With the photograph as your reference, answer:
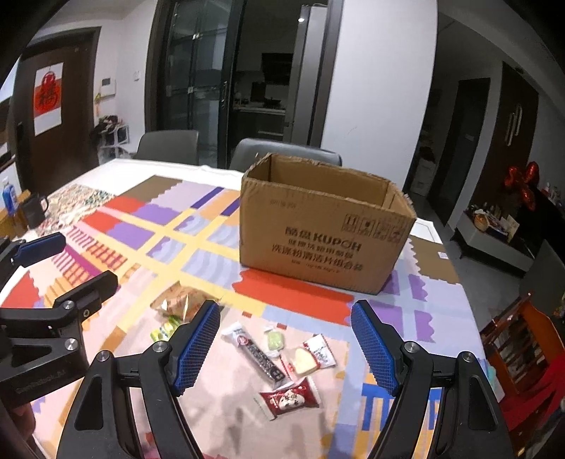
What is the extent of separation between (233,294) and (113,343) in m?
0.20

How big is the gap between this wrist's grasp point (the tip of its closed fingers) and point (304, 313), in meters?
0.18

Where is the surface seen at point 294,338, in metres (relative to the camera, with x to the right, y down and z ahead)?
(0.012, 0.124, 0.264)

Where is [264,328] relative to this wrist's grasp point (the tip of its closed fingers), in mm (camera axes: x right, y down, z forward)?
(-29, 76, 142)

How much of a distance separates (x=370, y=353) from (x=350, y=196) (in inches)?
13.57

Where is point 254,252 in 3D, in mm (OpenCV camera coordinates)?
(-48, 14, 330)

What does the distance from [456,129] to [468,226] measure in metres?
1.64

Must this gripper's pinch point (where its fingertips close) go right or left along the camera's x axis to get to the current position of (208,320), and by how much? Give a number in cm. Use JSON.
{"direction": "left", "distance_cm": 4.0}

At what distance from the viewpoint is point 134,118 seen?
1447 mm

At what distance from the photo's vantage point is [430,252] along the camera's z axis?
1.509 ft

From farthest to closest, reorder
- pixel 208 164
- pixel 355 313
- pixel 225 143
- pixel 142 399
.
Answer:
pixel 208 164, pixel 225 143, pixel 142 399, pixel 355 313

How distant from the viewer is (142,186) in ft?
1.87

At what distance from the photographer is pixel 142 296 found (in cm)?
27.5

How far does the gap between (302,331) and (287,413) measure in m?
0.12

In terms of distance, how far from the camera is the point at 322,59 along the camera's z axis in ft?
3.15

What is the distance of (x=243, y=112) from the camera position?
10.014ft

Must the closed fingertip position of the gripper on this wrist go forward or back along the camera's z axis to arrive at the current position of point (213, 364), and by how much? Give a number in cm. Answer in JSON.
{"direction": "forward", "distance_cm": 9.1}

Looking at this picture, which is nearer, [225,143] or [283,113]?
[225,143]

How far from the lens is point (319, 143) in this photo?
1276 mm

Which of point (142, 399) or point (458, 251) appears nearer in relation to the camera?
point (142, 399)

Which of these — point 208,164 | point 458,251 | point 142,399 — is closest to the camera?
point 142,399

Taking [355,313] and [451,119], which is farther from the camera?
[451,119]

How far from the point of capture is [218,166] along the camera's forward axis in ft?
5.44

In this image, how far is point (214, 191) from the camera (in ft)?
1.89

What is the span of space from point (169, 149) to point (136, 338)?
87.5 centimetres

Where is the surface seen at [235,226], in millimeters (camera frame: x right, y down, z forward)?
(-106, -34, 448)

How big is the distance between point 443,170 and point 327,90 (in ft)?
8.47
